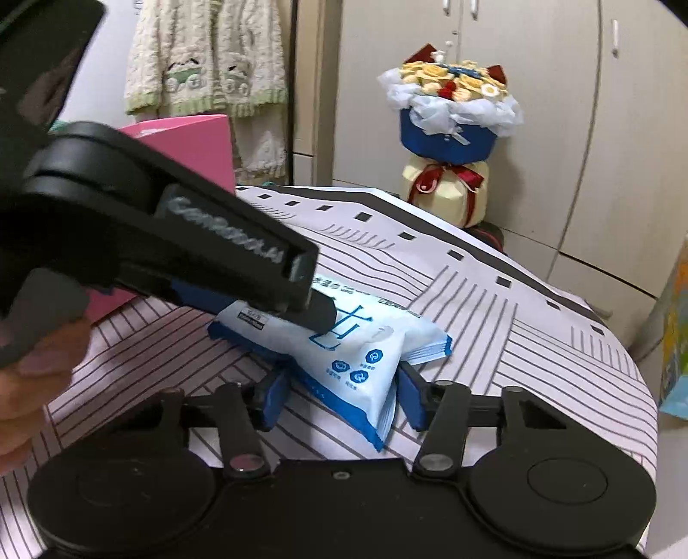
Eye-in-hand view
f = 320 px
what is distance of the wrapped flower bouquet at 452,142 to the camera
approximately 50.7 centimetres
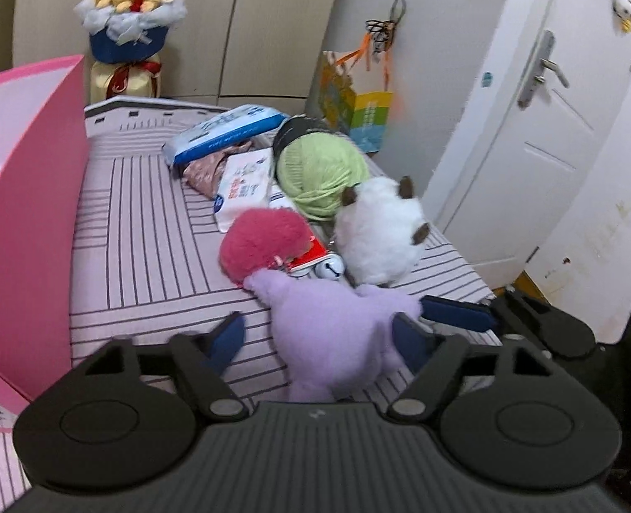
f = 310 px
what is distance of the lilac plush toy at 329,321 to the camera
approximately 15.8 centimetres
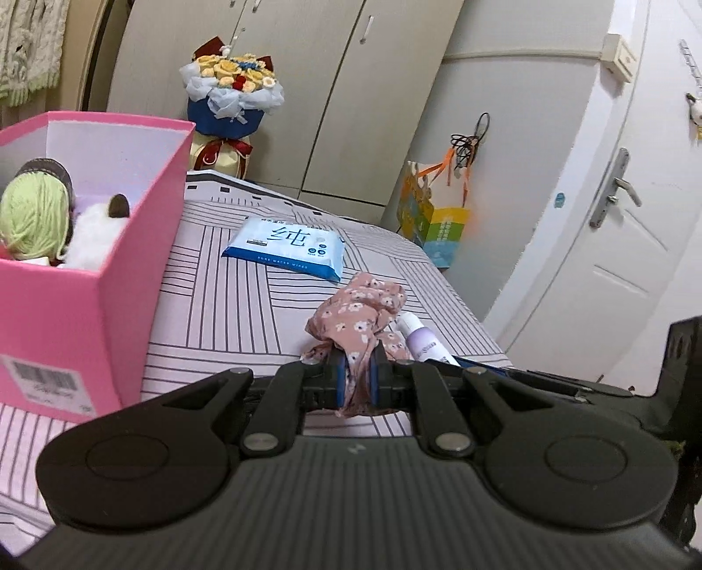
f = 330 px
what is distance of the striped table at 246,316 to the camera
approximately 26.2 centimetres
